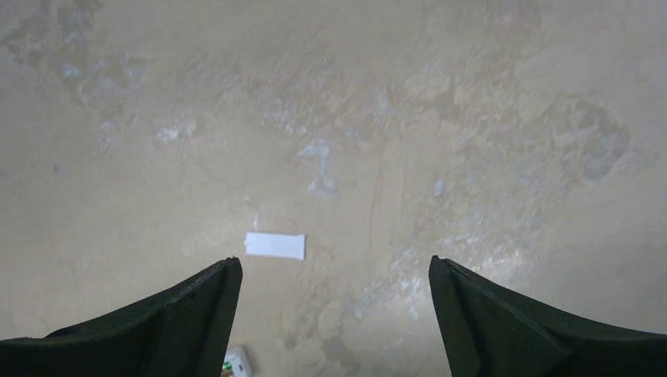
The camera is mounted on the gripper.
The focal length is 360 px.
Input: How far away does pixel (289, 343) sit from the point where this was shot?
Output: Somewhere near 37.9 cm.
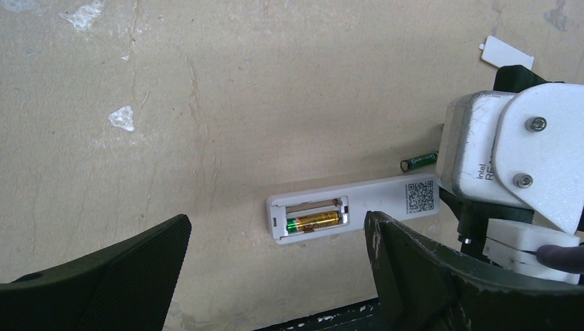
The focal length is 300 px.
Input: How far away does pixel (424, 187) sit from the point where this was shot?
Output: Somewhere near 24.9 cm.
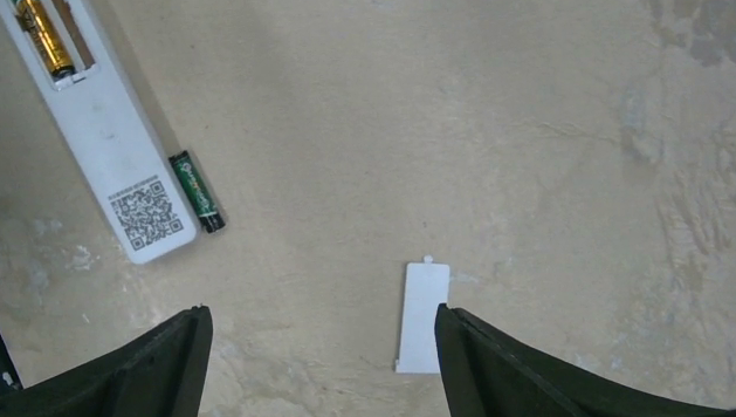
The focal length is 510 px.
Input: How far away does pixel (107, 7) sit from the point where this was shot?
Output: Somewhere near 23.6 cm.
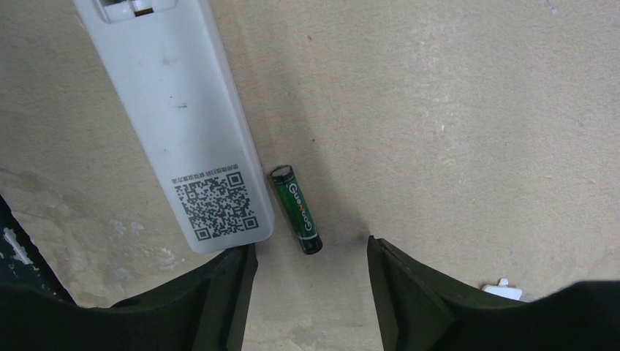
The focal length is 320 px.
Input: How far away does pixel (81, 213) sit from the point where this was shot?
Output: Somewhere near 13.9 cm.
